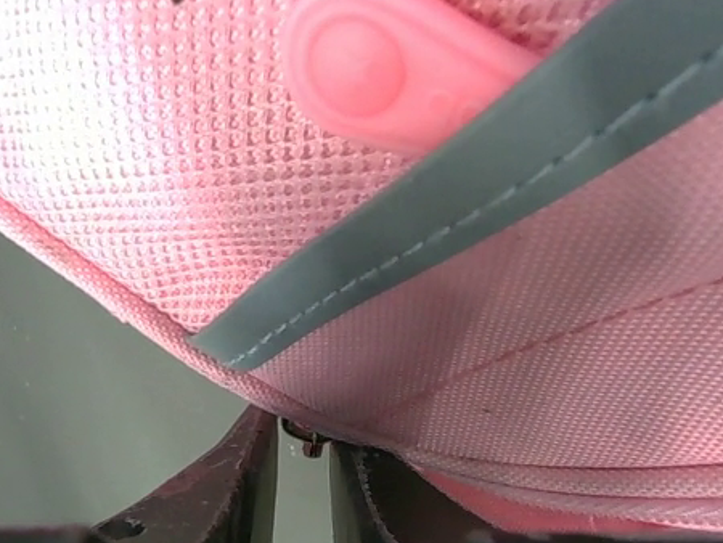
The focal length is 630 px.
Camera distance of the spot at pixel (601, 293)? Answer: Approximately 7.5 centimeters.
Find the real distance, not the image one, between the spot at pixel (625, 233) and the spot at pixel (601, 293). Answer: Looks like 0.9 centimeters.
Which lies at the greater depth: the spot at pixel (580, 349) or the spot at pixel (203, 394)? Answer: That's the spot at pixel (203, 394).
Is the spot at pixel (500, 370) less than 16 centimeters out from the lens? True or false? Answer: true
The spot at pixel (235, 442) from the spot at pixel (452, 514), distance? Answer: They're about 4.4 centimeters apart.
